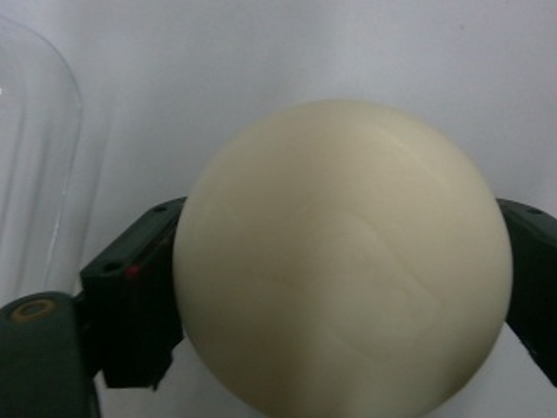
distance from pixel (258, 291) to pixel (63, 201)?
[A] 7.2 centimeters [B] 15.5 centimeters [C] 70.8 centimeters [D] 33.1 centimeters
A
What distance separates pixel (423, 117) from pixel (127, 206)?
[A] 14.6 centimeters [B] 8.3 centimeters
B
Find the depth of pixel (127, 206).
[A] 21.8 centimeters [B] 5.2 centimeters [C] 10.6 centimeters
C
At what distance from the camera does pixel (258, 291) appear?
[A] 3.0 centimeters [B] 6.4 centimeters
B
Range to pixel (531, 392)?
[A] 21.9 centimeters [B] 10.2 centimeters [C] 2.2 centimeters [D] 4.8 centimeters
B
From this vantage point, how far off is pixel (423, 117)?
[A] 37.7 centimeters [B] 19.1 centimeters [C] 74.6 centimeters [D] 9.7 centimeters
D
Looking at this photo, what's the depth of pixel (63, 201)?
[A] 10.8 centimeters [B] 21.2 centimeters
A
